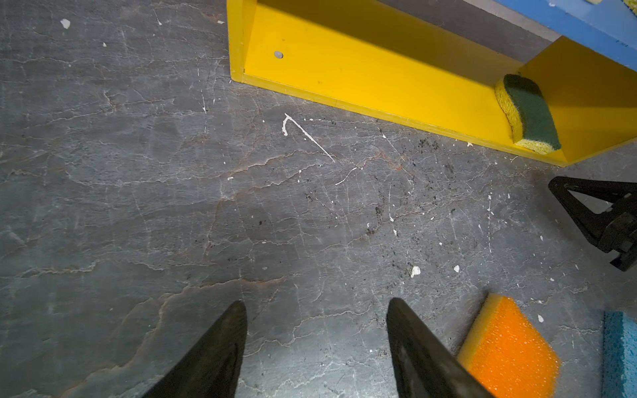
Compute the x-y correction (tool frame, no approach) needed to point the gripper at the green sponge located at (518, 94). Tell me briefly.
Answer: Adjust 30.1 centimeters to the right and 5.6 centimeters up.
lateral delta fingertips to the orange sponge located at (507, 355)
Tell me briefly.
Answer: From here, 16.4 centimeters to the right.
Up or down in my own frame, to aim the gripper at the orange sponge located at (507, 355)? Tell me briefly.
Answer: You'd move down.
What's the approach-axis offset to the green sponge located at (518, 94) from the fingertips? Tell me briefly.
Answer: Roughly 28.8 centimeters.
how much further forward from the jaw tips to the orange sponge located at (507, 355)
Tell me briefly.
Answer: I'd say 4.8 centimeters.
